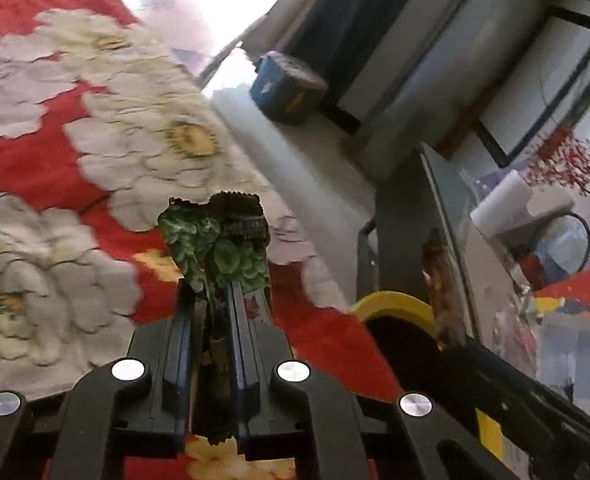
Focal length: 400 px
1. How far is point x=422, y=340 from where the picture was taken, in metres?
0.46 m
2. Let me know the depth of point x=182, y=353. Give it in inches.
3 in
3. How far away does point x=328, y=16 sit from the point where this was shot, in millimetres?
1750 mm
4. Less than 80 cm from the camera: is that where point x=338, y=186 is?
no
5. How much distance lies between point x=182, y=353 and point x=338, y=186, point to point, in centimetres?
168 cm
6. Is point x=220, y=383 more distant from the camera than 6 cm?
yes
